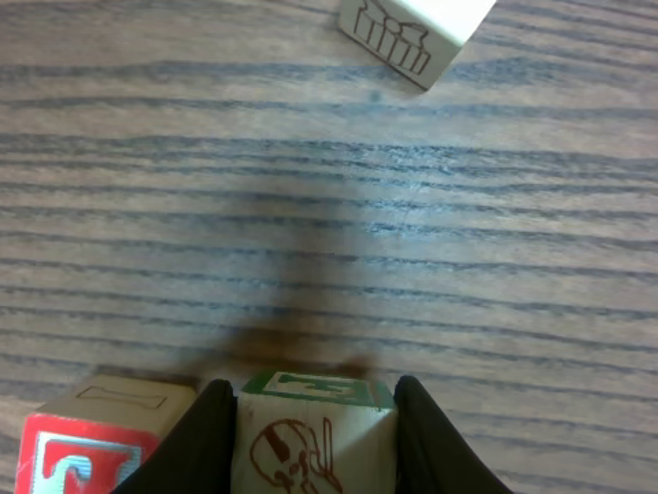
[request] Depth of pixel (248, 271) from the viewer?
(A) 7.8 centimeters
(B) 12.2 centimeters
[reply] B
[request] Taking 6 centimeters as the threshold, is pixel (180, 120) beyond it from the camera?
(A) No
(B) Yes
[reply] B
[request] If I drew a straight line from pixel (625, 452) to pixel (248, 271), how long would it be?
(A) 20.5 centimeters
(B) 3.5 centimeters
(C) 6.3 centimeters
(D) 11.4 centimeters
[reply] D
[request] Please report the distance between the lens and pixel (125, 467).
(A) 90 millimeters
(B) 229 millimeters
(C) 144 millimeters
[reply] A
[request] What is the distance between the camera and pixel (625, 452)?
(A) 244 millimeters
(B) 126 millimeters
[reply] B
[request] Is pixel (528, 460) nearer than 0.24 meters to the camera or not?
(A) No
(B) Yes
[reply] B
